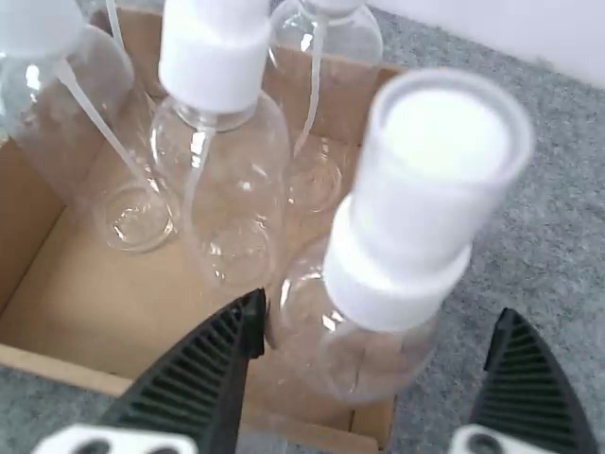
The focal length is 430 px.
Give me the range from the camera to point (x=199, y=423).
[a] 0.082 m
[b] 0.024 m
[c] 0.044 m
a
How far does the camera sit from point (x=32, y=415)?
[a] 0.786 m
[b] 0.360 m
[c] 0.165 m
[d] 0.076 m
c
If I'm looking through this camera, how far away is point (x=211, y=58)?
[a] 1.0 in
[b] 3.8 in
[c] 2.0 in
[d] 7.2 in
b
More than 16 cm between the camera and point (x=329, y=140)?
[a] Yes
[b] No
a
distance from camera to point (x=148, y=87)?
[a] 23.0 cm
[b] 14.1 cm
a
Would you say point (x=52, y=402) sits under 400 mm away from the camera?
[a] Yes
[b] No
a
